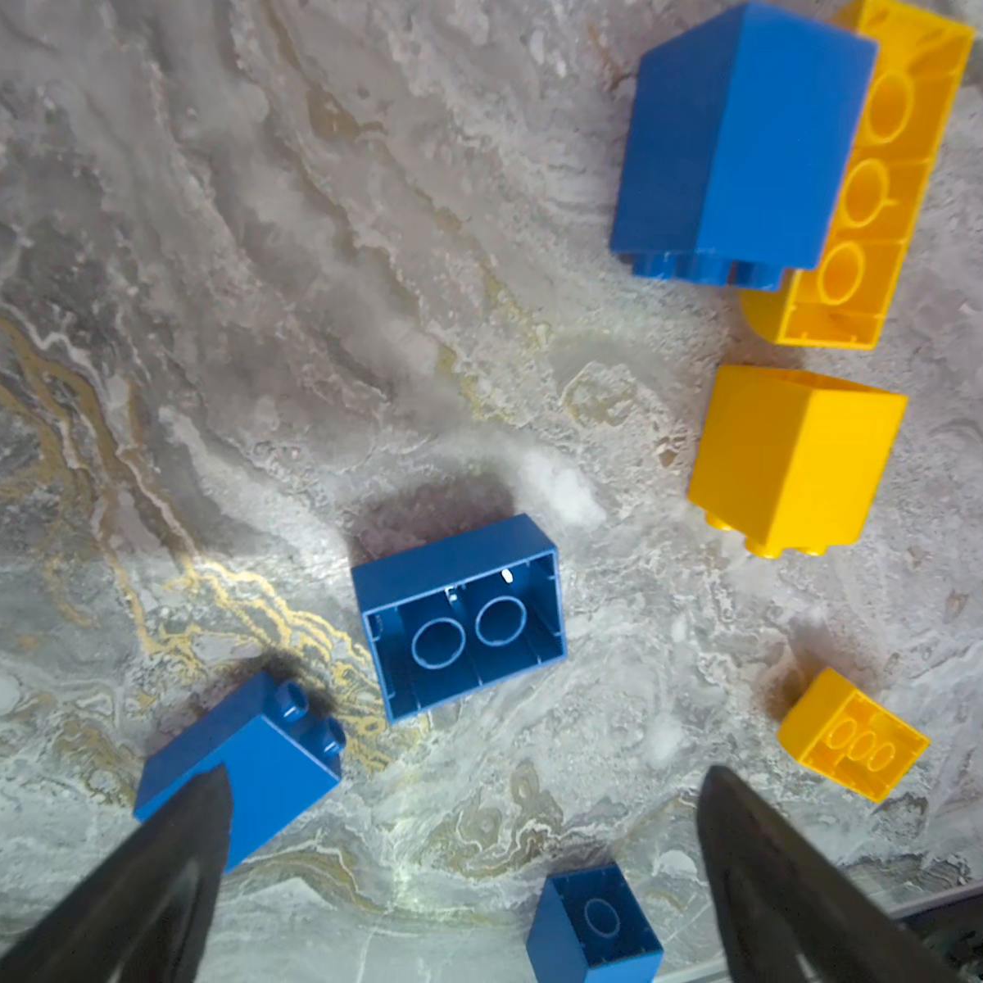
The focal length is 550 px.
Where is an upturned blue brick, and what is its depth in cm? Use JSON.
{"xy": [459, 615], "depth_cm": 13.9}
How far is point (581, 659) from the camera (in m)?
0.18
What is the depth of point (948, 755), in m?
0.28
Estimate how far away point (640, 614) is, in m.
0.18
